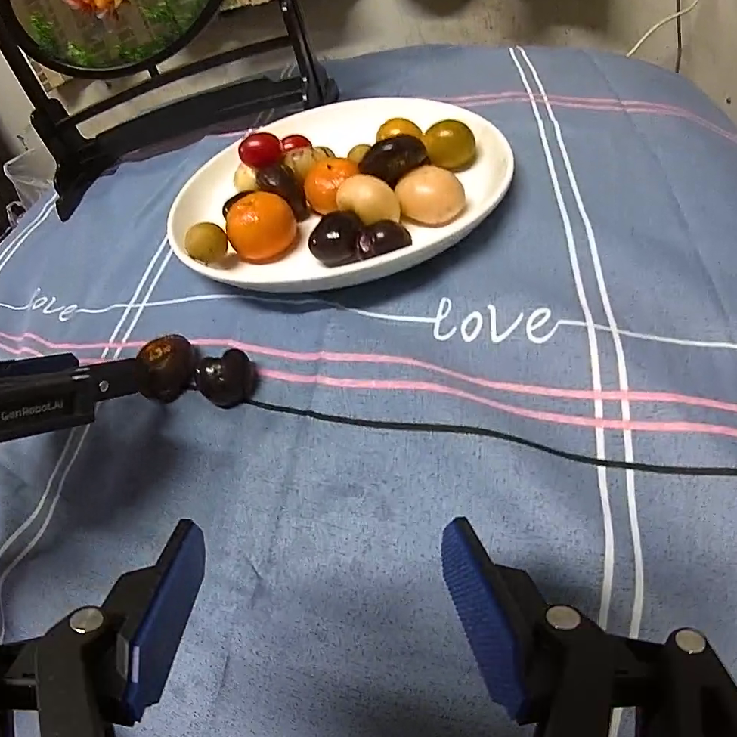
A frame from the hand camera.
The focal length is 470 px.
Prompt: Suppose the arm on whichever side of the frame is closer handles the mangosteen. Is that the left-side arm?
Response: Yes.

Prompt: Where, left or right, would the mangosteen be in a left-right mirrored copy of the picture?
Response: Right.

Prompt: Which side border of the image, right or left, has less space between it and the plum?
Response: Left.

